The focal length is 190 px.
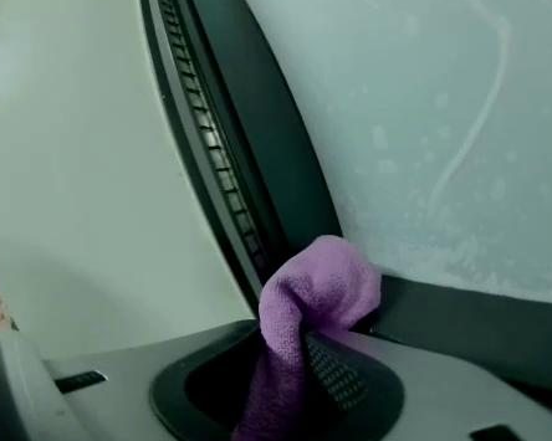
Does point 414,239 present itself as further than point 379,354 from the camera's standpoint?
Yes

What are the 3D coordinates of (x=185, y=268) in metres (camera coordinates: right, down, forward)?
(-0.103, 0.054, 0.200)

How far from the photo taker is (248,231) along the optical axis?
0.122 m

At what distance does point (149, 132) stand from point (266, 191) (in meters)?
0.156

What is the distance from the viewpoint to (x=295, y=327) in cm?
9.5

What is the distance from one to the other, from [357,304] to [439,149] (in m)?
0.095

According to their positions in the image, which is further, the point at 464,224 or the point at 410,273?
the point at 410,273

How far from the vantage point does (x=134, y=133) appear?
0.560ft

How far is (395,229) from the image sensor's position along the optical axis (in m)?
0.097

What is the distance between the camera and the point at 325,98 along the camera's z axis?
0.103m

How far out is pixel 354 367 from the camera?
57 millimetres

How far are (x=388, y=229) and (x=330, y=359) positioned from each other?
0.260ft

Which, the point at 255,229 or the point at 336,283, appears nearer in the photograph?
the point at 336,283

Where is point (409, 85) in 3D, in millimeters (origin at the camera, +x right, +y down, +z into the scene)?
(58, -61, 62)

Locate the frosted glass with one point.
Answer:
(487, 102)

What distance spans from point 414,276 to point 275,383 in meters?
0.106

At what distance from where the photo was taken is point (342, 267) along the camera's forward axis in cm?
10.5

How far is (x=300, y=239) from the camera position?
0.139m

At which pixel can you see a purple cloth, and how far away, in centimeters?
(316, 288), 10.2 centimeters
